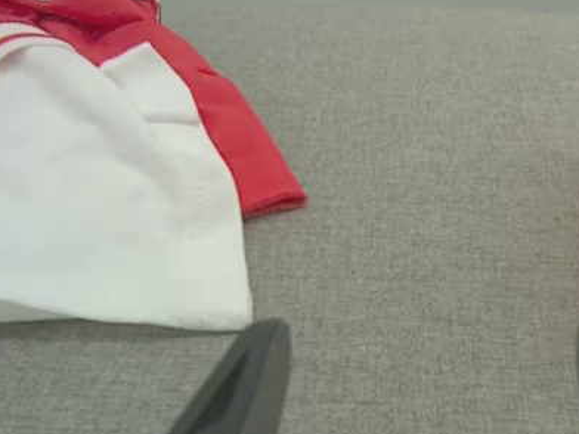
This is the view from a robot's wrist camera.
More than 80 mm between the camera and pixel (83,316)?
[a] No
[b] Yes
[b] Yes

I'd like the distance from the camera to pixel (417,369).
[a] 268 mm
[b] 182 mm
[b] 182 mm

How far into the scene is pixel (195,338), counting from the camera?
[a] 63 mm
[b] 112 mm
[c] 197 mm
[c] 197 mm

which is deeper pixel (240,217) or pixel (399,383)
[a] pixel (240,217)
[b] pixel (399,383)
[a] pixel (240,217)

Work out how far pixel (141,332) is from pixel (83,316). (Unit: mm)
15 mm.

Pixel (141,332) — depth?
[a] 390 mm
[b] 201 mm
[b] 201 mm

